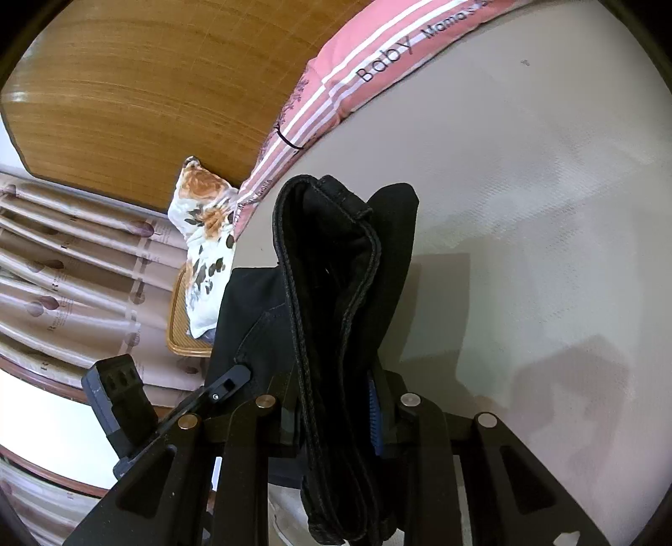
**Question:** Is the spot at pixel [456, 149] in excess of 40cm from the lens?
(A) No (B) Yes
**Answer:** (A)

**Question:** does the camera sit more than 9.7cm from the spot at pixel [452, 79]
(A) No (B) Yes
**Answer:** (B)

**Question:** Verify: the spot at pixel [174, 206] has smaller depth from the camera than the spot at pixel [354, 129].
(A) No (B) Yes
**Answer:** (A)

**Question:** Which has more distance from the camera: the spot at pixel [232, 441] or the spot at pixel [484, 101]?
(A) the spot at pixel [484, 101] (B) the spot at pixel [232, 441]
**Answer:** (A)

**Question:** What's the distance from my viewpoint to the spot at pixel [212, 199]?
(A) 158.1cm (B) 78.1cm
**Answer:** (B)

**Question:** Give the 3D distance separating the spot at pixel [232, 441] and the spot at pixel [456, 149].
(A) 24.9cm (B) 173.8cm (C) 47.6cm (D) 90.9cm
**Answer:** (A)

